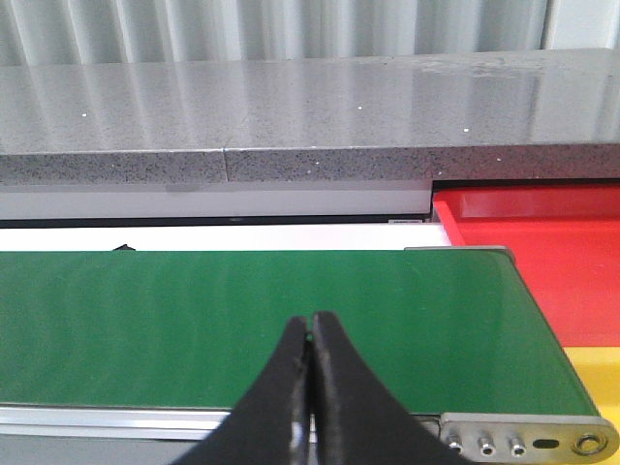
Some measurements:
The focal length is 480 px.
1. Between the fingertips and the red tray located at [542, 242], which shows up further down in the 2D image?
the fingertips
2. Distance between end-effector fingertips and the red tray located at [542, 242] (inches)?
about 17.6 inches
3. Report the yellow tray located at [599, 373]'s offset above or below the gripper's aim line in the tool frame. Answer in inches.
5.0 inches down
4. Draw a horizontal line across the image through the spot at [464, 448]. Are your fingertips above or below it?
above
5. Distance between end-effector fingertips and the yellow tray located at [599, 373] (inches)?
about 10.6 inches
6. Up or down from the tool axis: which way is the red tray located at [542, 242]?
down
